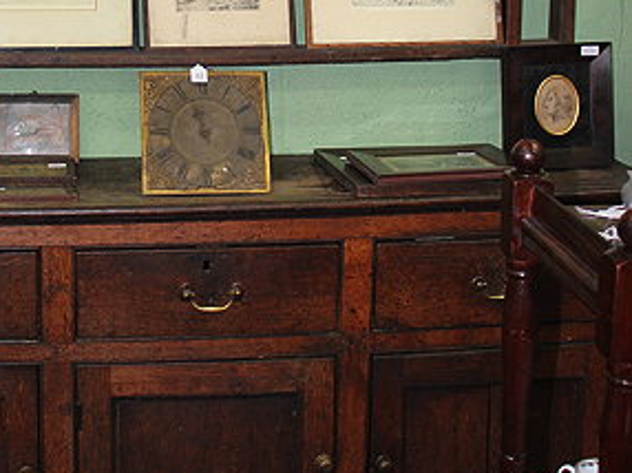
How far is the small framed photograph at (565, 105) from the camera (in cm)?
297.3
